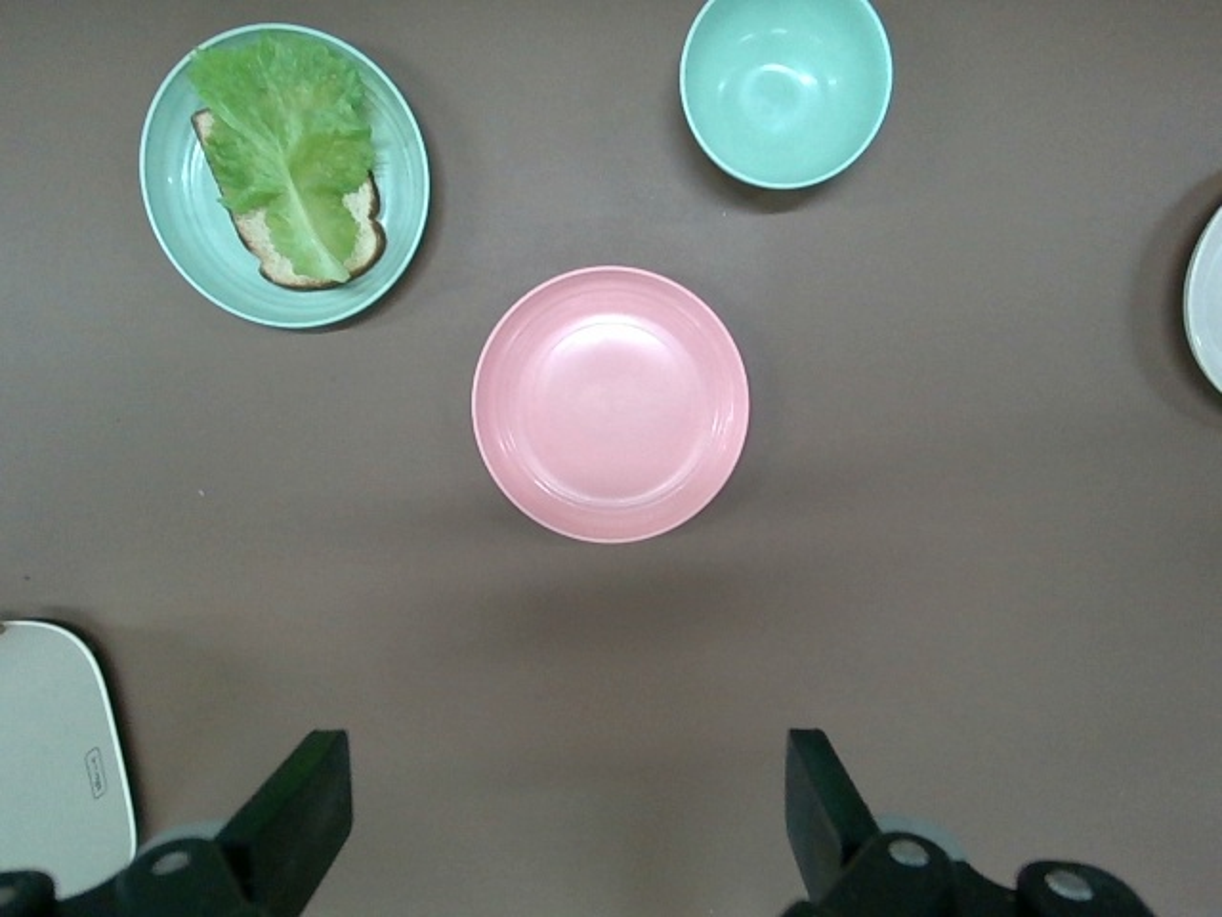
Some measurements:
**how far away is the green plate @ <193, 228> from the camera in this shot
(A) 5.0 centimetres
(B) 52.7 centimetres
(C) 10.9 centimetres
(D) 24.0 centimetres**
(B) 52.7 centimetres

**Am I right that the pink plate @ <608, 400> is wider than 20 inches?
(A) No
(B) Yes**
(A) No

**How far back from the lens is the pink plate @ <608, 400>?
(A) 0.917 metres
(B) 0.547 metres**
(B) 0.547 metres

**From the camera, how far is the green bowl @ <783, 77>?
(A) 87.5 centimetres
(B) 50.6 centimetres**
(B) 50.6 centimetres

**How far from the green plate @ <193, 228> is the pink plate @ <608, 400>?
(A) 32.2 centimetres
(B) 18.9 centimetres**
(A) 32.2 centimetres

